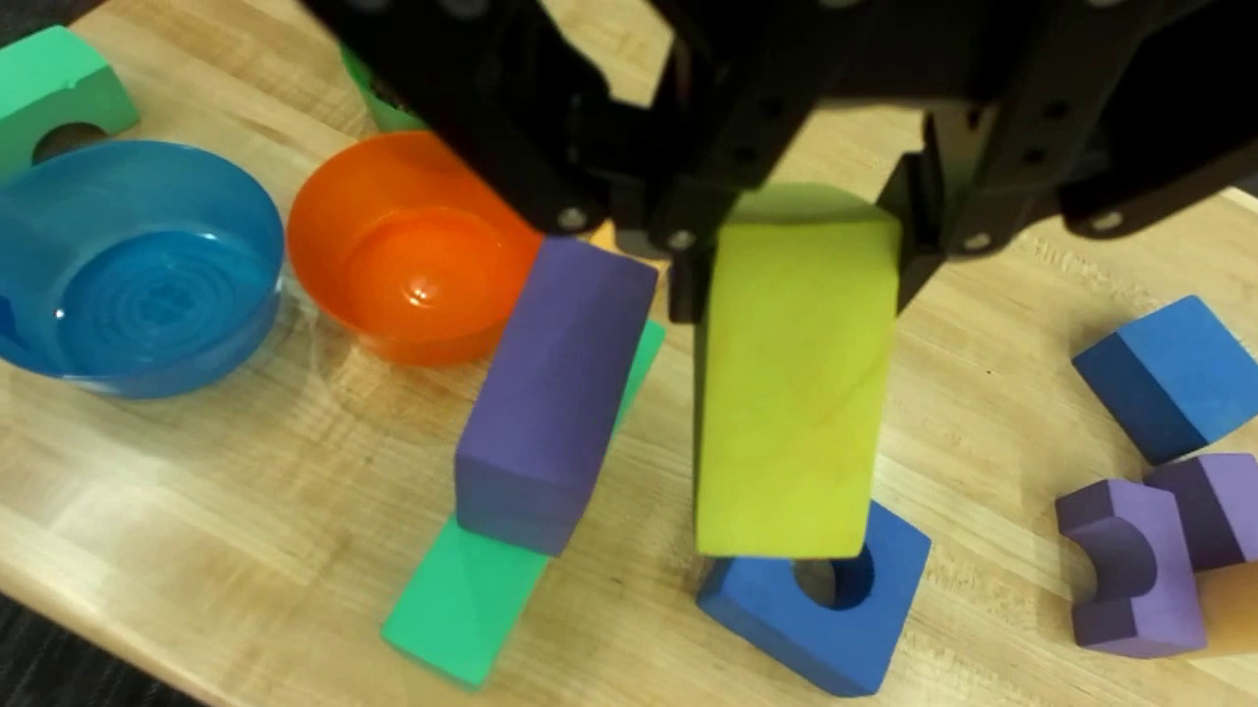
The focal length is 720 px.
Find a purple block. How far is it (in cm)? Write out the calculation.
Position in the image: (1137, 622)
Edge pixels: (1117, 480), (1143, 657)
Size in pixels = √((1143 − 1117)² + (657 − 480)²) = 179 px
Real size ≈ 8.1 cm
Depth = focal length × real size / size in pixels = 720 × 8.1 / 179 = 32.6 cm
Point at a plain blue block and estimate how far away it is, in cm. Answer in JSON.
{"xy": [828, 641], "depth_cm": 29.8}
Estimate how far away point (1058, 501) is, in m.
0.386
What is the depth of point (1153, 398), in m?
0.391
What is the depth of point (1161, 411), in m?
0.391
